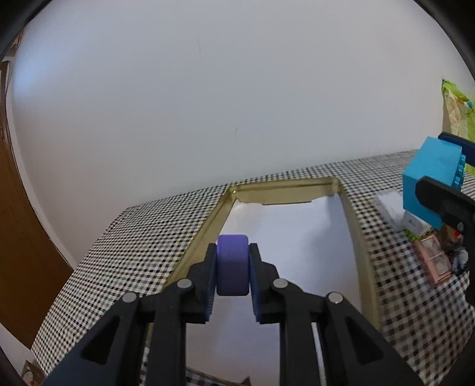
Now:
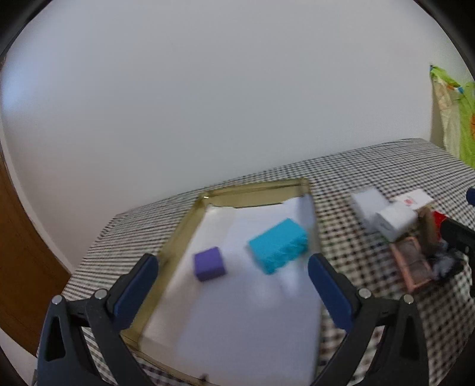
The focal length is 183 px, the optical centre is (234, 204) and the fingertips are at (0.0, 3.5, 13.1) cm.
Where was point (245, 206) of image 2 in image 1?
[273, 203]
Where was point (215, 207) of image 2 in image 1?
[242, 203]
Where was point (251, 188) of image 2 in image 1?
[280, 185]
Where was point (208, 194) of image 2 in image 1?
[236, 188]
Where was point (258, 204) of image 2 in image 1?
[286, 202]
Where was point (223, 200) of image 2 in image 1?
[250, 196]
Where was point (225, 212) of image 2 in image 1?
[252, 208]
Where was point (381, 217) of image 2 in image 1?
[410, 214]
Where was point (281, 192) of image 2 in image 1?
[310, 190]
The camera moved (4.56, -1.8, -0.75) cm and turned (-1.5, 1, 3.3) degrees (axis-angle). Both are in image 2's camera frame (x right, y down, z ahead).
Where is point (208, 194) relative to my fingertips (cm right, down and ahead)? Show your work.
In image 1: (236, 188)
Lens distortion: small
Corrected for the turn = (236, 188) rotated by (1.5, -1, -3.3) degrees = (232, 183)
Parallax in x = 232 - 208 = 24 px
Pixels from centre = 232 - 234 = -2 px
Depth = (focal length * move right - pixels from centre * move ahead) / parallax = (183 * 4.56 - (-2) * (-0.75)) / 24 = (834.48 - 1.5) / 24 = 832.98 / 24 = 34.7 cm
Right of the camera = (x - centre x) * depth / focal length = (208 - 234) * 34.7 / 183 = -4.9 cm
Down from the camera = (y - centre y) * depth / focal length = (194 - 204) * 34.7 / 183 = -1.9 cm
From the fingertips = (right, down, depth) - fingertips = (-4.9, -1.9, 34.7) - (0.0, 3.5, 13.1) = (-4.9, -5.4, 21.6) cm
Between the fingers? no
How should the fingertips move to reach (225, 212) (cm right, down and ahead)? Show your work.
In image 1: (252, 208)
Lens distortion: small
Corrected for the turn = (252, 208) rotated by (1.5, -1, -3.3) degrees = (249, 202)
Parallax in x = 249 - 225 = 24 px
Pixels from centre = 249 - 234 = 15 px
Depth = (focal length * move right - pixels from centre * move ahead) / parallax = (183 * 4.56 - 15 * (-0.75)) / 24 = (834.48 - (-11.25)) / 24 = 845.73 / 24 = 35.2 cm
Right of the camera = (x - centre x) * depth / focal length = (225 - 234) * 35.2 / 183 = -1.7 cm
Down from the camera = (y - centre y) * depth / focal length = (212 - 204) * 35.2 / 183 = 1.5 cm
From the fingertips = (right, down, depth) - fingertips = (-1.7, 1.5, 35.2) - (0.0, 3.5, 13.1) = (-1.7, -2.0, 22.1) cm
Between the fingers? no
